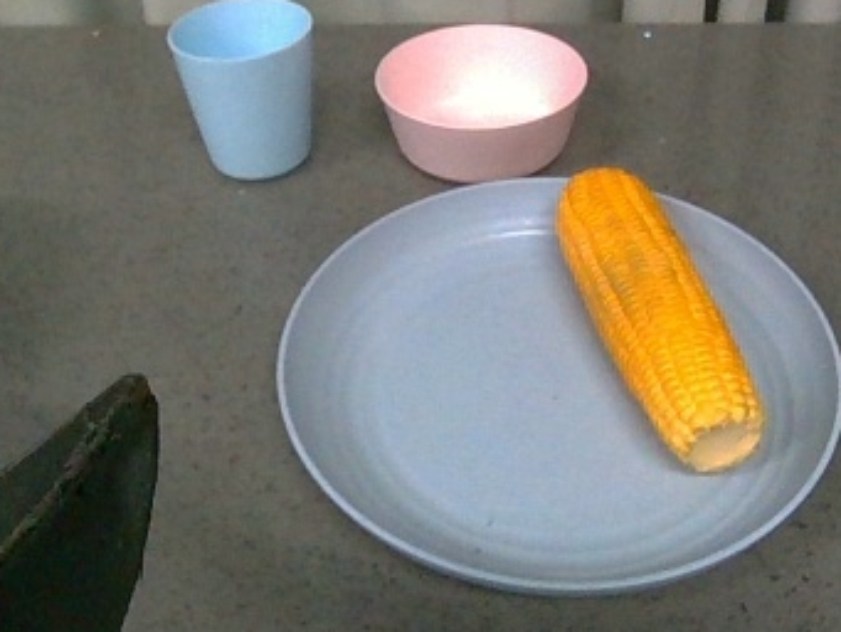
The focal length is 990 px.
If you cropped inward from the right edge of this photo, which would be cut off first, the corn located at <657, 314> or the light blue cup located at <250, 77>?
The corn
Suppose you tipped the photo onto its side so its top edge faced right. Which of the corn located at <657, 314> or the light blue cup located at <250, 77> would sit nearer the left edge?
The corn
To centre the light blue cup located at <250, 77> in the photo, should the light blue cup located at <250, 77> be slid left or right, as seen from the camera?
Right
